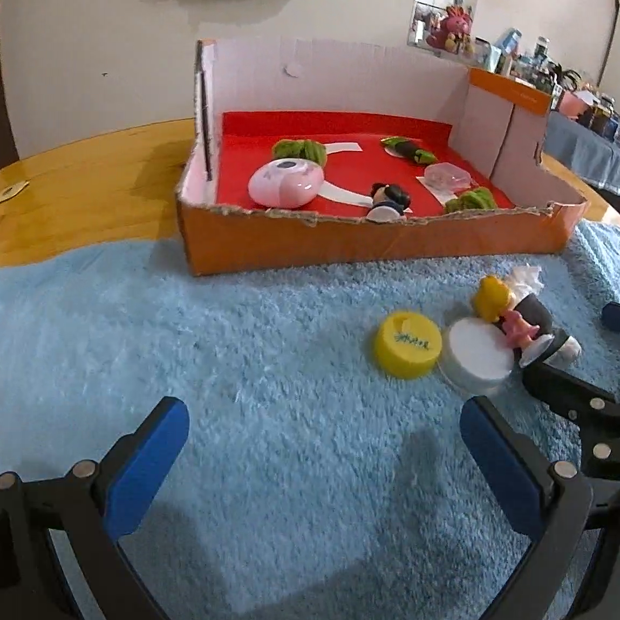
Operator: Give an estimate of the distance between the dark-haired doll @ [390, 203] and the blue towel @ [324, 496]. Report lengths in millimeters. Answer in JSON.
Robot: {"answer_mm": 159}
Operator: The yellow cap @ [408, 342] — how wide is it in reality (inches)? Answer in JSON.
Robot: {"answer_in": 1.1}
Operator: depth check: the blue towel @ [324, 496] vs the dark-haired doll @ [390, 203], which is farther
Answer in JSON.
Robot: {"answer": "dark-haired doll"}
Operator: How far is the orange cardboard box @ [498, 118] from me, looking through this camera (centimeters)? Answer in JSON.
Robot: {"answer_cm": 26.6}
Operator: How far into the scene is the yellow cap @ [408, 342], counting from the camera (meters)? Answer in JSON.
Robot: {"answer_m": 0.143}
